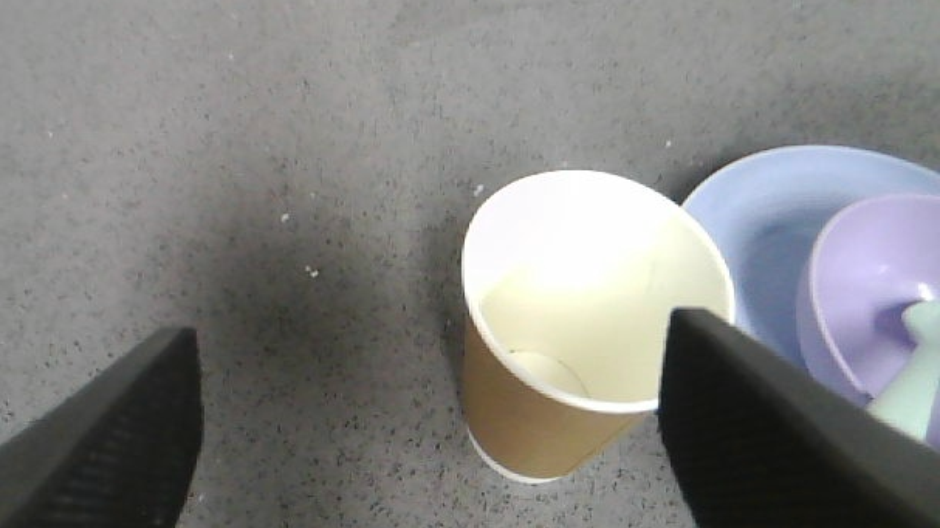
If this photo were mirrored horizontally, would the cup located at (579, 260) appear to the right or left of the pale mint-green spoon located at (903, 404)?
right
If the cup located at (579, 260) were nudged slightly rightward in the image, would it get farther sideways from the pale mint-green spoon located at (903, 404)?
no
